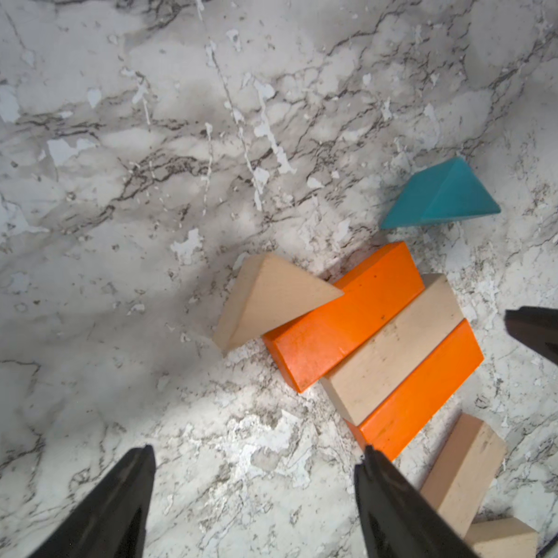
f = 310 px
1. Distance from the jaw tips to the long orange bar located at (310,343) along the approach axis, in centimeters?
5.7 cm
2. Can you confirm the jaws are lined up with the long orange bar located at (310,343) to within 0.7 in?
Nope
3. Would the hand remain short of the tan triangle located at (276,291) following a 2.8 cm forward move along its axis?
Yep
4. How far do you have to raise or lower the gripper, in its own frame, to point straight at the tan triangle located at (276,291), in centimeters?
Up 2.6 cm
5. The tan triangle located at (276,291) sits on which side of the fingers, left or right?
Right
